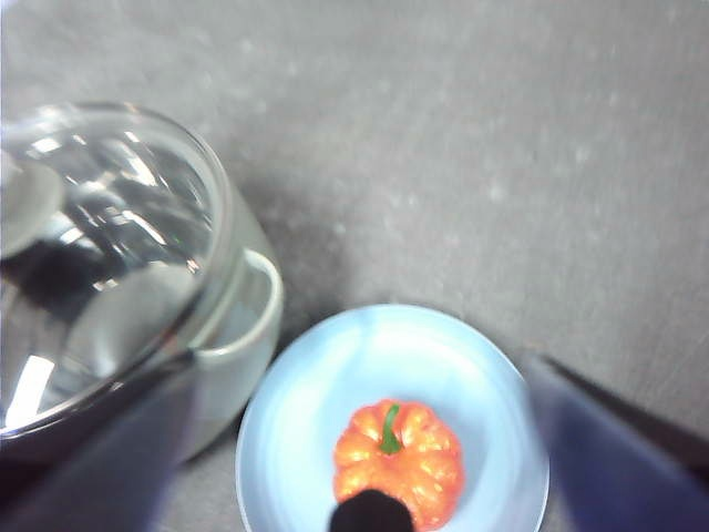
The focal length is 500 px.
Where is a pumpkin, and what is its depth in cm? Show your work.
Location: (398, 459)
Opposite edges: (339, 437), (463, 483)
Span in the image = √((463 - 339)² + (483 - 437)²) = 132 px
Physical span ≈ 7.6 cm
Depth = focal length × physical span / span in the image = 500 × 7.6 / 132 = 28.8 cm
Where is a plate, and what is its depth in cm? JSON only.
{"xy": [322, 388], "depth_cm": 36.9}
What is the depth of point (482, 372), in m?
0.356
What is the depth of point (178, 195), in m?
0.380
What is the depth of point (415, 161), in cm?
48.4
